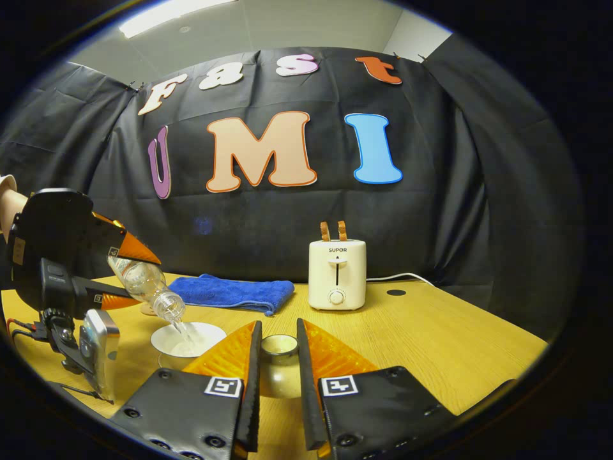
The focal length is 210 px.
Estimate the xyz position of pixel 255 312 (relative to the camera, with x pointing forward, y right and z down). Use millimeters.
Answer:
(423, -113, 214)

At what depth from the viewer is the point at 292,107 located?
681 millimetres

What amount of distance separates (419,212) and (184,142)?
99.2 centimetres

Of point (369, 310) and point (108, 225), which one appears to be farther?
point (369, 310)

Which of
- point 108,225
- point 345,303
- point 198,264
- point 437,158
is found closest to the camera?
point 108,225

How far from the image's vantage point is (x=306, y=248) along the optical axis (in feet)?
2.27

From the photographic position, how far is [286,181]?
68.1 cm

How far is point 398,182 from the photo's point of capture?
24.77 inches

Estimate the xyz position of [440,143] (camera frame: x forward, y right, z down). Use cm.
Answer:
(59.1, 52.6, -37.3)

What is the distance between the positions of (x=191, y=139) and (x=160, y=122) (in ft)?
1.17

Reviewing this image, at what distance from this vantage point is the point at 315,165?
671 mm

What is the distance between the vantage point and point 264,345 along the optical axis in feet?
0.36

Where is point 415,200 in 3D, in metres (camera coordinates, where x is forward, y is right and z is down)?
(0.620, 0.373, -0.112)

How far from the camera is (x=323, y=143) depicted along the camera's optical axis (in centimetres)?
66.6

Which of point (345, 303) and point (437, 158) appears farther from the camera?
point (437, 158)

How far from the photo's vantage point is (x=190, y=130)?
71.0 cm

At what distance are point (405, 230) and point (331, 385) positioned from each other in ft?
2.18

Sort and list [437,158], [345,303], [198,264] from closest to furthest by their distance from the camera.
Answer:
1. [345,303]
2. [437,158]
3. [198,264]

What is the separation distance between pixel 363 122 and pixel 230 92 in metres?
0.63

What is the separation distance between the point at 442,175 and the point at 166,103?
56.37 inches

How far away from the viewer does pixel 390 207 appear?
0.64 m

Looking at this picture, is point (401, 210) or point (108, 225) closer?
point (108, 225)

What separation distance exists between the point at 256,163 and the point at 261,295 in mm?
509
